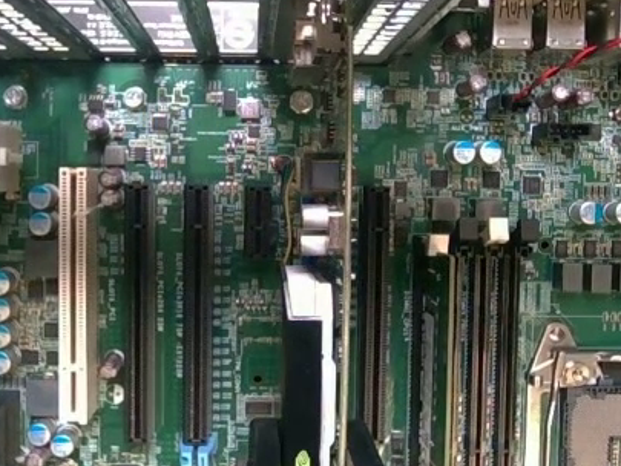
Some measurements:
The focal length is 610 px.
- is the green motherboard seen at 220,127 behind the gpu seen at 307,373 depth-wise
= Yes.
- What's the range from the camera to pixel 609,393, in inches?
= 8.9
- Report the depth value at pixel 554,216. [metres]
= 0.223
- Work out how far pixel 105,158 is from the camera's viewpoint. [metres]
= 0.205
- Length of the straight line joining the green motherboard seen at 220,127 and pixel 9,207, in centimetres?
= 7.9
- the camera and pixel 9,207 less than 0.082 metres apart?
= No.
